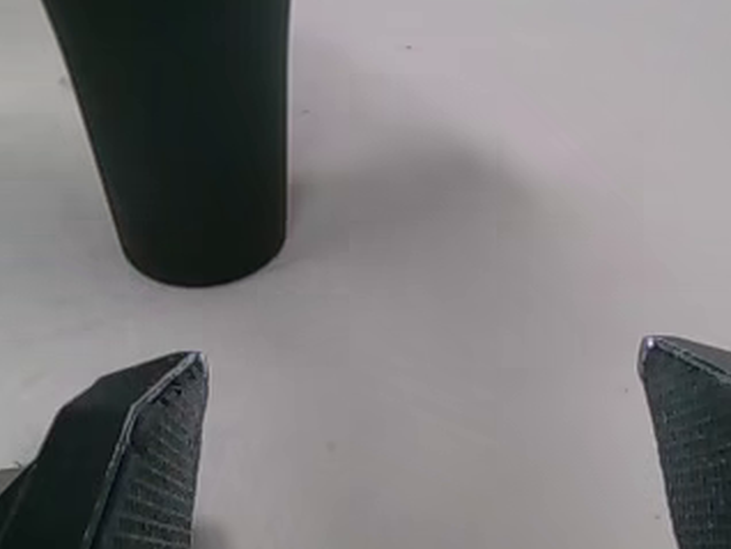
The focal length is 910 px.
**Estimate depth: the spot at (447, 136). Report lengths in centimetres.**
Roughly 37.6 centimetres

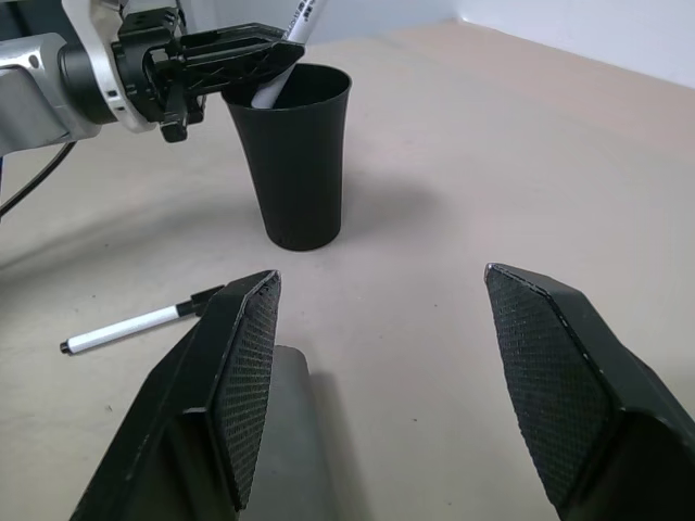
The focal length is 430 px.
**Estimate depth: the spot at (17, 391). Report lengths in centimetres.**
Roughly 24.8 centimetres

